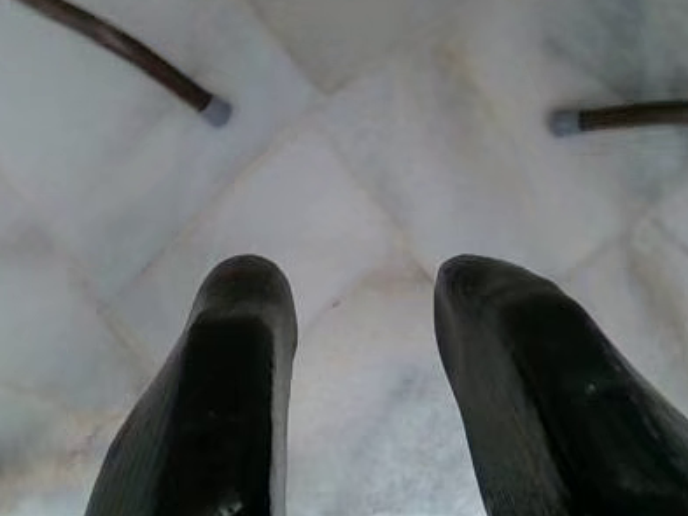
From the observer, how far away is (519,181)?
0.703 meters

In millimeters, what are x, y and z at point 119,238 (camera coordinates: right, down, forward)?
(-212, -18, 650)

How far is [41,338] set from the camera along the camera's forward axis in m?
0.626

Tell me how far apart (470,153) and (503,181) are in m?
0.042

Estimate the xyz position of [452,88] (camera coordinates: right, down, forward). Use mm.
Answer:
(108, -172, 714)

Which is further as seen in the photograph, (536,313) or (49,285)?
(49,285)

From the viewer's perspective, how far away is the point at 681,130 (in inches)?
29.83

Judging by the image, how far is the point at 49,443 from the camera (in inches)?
24.04

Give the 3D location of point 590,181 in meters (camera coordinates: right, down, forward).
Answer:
(0.243, -0.077, 0.716)

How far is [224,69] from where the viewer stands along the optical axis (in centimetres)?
68.9

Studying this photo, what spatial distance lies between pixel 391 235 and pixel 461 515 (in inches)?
10.21

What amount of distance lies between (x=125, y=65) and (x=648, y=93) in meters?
0.548

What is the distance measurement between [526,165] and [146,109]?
1.242 feet

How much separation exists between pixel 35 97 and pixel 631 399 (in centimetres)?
70.3

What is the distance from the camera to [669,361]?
0.694 metres

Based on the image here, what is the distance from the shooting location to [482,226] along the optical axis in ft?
2.264

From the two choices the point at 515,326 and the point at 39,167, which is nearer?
the point at 515,326

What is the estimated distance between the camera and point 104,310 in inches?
25.08

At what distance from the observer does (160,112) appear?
674mm

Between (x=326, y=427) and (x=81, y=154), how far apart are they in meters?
0.347

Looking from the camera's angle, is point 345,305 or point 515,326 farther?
point 345,305
